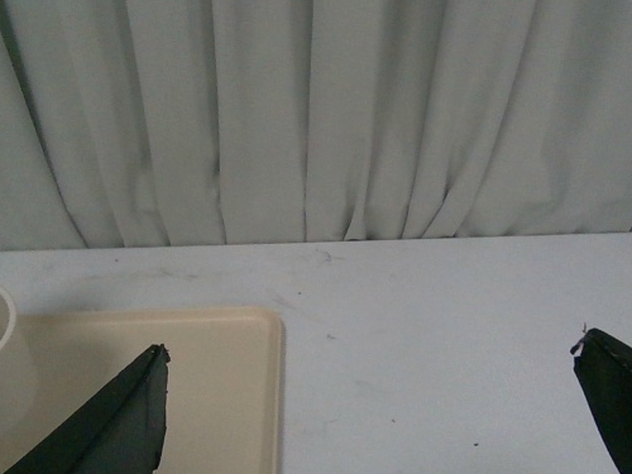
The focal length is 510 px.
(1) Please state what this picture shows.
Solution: The picture shows a white tabletop in front of a pale grey curtain, with a beige tray and part of a white rounded object on the left and dark gripper fingers at the lower edges.
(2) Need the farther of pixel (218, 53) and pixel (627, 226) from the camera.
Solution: pixel (627, 226)
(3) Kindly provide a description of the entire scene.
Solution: A white surface bearing a few small dark specks and faint marks extends across the scene, with a pleated light grey curtain hanging behind it. A shallow beige tray with rounded corners lies on the left, where a white rounded object is partly visible at the edge of the frame. Two dark gripper fingers intrude from the lower left and the right, and the remainder of the surface is largely empty.
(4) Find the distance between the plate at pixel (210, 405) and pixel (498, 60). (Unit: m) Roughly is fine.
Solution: 0.41 m
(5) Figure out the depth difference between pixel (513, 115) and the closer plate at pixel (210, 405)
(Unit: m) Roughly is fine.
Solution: 0.11 m
